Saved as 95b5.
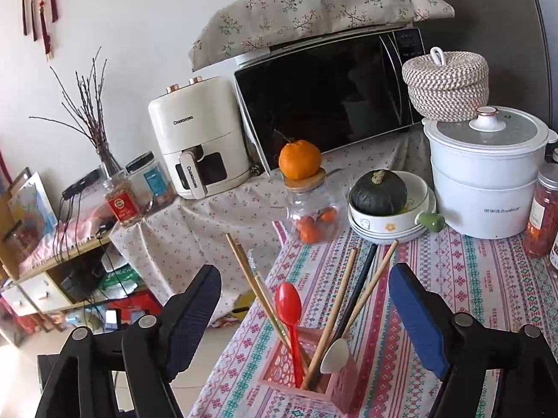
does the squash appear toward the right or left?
right
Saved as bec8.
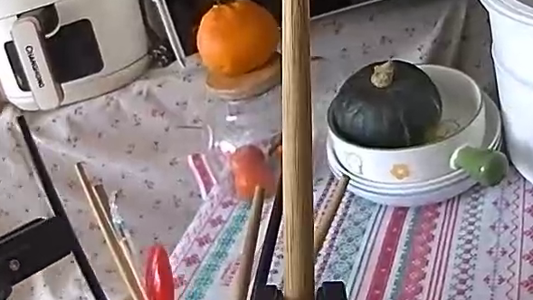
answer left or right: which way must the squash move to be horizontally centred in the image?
left
